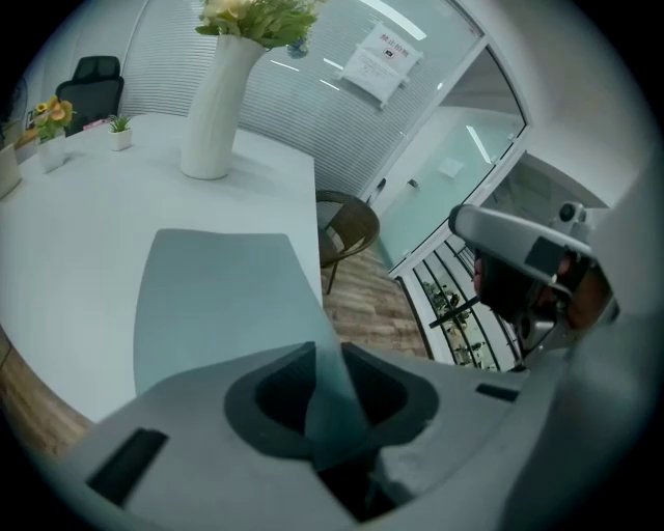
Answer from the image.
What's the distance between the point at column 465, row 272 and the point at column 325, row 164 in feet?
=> 5.4 ft
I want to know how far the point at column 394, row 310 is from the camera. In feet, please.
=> 4.9 ft
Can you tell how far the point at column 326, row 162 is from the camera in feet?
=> 3.0 ft
